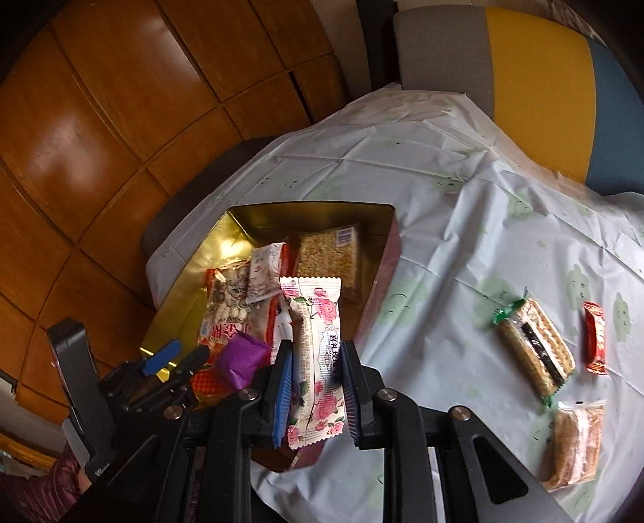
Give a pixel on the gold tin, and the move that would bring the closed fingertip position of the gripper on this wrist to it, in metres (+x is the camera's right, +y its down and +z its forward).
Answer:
(241, 225), offset (-0.130, -0.133, 0.278)

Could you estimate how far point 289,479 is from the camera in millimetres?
179

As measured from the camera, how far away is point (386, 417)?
2.71 inches

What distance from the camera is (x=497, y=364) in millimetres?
170

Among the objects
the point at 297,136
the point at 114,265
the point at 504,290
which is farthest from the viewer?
the point at 114,265

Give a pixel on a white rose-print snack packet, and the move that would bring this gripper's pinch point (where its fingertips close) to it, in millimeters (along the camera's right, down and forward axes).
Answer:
(317,322), offset (0, -18, -19)

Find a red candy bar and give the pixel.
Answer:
(595, 342)

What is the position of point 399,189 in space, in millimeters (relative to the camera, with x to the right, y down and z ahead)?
(123, -135, 332)

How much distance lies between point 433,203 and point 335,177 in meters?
0.186

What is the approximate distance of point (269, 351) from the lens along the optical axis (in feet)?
0.756

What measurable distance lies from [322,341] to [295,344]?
0.012 meters

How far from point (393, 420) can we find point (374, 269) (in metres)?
0.220

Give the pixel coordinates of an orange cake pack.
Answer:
(575, 447)

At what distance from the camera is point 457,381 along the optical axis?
0.177 meters

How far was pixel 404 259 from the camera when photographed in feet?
0.865

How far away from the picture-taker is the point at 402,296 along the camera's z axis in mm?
243

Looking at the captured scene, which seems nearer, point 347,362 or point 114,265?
point 347,362

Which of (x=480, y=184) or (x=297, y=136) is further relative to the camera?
(x=297, y=136)

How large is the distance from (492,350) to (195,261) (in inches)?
15.73

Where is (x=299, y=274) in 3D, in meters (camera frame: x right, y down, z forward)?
(-0.019, -0.007, 0.280)

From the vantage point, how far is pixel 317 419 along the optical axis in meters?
0.103

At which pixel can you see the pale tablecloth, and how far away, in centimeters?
(442, 200), 28.9 centimeters
